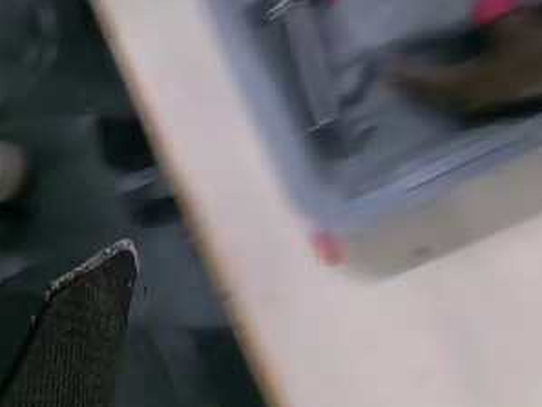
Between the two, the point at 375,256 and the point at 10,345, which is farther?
the point at 375,256

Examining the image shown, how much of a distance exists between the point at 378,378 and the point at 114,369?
112mm

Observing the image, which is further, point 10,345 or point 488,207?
point 488,207

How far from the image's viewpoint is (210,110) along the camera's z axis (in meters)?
0.214

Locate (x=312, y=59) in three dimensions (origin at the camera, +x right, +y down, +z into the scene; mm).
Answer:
(12, -40, 199)

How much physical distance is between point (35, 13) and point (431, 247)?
0.312 m

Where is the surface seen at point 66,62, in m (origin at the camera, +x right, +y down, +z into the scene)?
(-0.124, -0.086, 0.445)

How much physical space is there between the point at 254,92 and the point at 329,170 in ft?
0.099

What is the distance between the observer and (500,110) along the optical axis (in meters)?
0.183

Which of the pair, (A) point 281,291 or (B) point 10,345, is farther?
(A) point 281,291

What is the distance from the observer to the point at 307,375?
19.7 centimetres

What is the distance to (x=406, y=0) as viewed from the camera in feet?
0.633

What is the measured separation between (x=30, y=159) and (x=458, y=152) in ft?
2.753

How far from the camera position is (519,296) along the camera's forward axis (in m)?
0.188

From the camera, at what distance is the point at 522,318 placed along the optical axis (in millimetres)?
187

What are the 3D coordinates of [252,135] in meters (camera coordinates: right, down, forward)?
(-0.005, -0.020, 0.209)

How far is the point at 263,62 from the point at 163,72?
0.035 meters

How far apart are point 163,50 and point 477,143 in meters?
0.100

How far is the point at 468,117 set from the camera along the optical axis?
187mm

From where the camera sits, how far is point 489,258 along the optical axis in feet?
0.625

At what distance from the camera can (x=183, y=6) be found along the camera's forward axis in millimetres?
222
